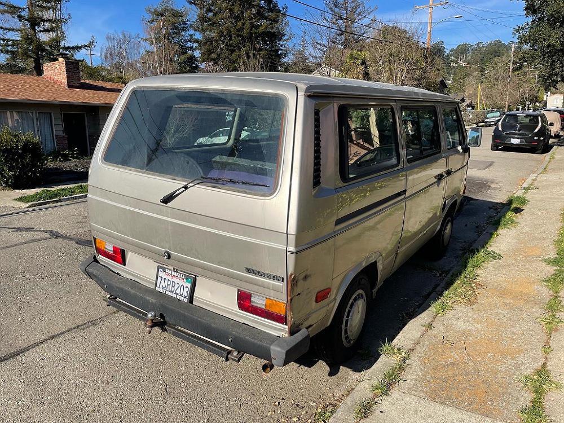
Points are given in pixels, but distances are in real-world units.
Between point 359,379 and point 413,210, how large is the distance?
167 centimetres

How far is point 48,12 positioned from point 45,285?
34.2 metres

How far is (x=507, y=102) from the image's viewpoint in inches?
2085

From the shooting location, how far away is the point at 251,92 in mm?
2742

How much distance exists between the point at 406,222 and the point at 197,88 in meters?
2.23

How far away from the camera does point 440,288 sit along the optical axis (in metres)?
4.76

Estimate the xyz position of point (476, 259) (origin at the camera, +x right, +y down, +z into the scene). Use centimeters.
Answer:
(245, 61, 542)

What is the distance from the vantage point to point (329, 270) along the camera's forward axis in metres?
2.79

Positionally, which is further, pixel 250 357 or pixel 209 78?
pixel 250 357

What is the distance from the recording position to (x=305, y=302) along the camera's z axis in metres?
2.64

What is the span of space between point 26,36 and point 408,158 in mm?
34431

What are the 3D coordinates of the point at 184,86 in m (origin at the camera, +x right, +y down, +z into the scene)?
(-0.68, -0.88, 3.03)

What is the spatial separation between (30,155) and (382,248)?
10423 mm

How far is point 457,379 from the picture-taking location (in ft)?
10.4

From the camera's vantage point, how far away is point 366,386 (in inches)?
121

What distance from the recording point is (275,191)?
251 centimetres

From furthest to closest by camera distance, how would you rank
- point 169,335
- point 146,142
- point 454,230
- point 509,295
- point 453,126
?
point 454,230
point 453,126
point 509,295
point 169,335
point 146,142

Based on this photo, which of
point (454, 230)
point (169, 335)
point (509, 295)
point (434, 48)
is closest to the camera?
point (169, 335)

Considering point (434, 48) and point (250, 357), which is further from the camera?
point (434, 48)

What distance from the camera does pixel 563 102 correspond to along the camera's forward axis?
2682 inches

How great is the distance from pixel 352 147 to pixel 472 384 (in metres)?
1.92

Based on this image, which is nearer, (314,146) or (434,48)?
(314,146)

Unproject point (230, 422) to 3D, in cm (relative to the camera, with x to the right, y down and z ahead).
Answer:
(-33, 137, 282)
